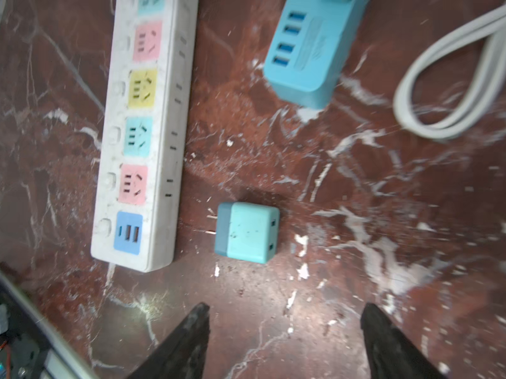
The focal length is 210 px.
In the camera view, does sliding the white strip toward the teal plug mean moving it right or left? right
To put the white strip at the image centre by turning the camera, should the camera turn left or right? left
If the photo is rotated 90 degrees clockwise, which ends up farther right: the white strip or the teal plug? the white strip
